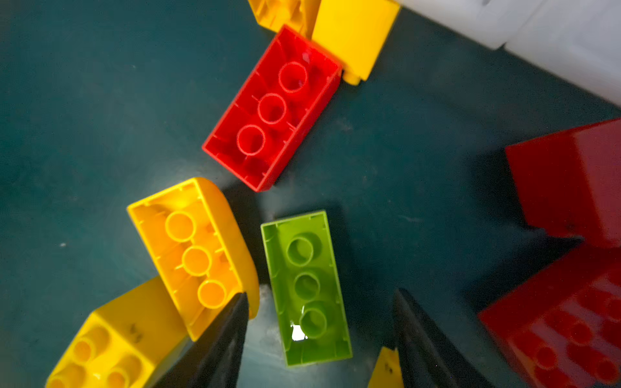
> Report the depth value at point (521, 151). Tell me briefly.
Maybe 10.1 cm.
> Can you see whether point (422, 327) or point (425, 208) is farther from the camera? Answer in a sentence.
It's point (425, 208).
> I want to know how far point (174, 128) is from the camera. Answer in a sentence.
The camera is 12.4 cm from point (174, 128).
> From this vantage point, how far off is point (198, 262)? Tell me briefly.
About 10.1 cm.
